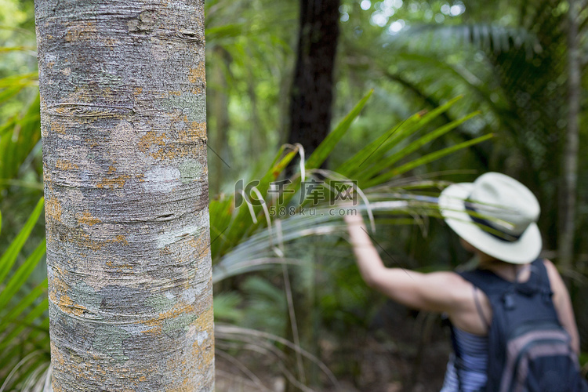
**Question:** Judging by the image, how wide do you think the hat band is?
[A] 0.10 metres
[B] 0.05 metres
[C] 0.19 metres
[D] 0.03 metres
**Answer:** D

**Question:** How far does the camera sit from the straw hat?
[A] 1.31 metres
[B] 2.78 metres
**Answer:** A

